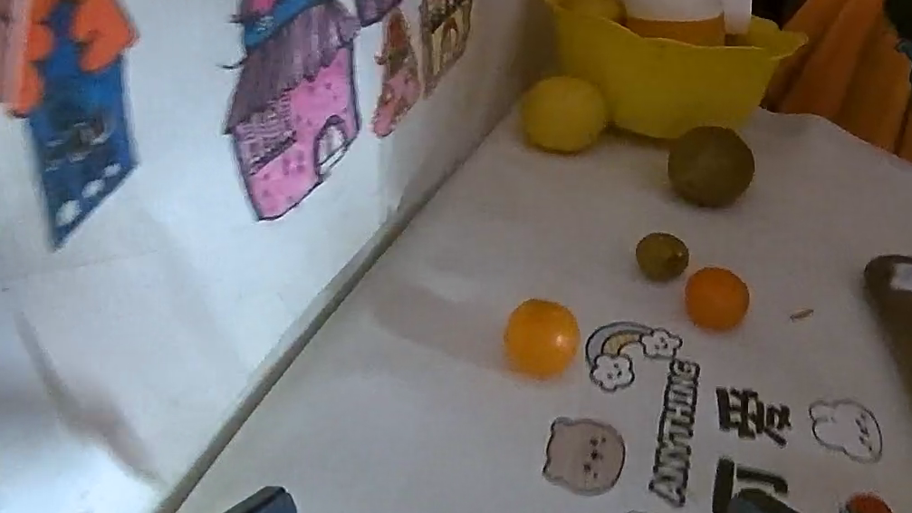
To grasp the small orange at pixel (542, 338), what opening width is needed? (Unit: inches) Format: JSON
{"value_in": 1.3}
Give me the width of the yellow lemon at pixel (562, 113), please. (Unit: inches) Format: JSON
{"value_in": 2.5}
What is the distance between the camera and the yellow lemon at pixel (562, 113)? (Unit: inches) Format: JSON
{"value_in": 17.8}
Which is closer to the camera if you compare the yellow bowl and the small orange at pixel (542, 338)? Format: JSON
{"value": "small orange"}
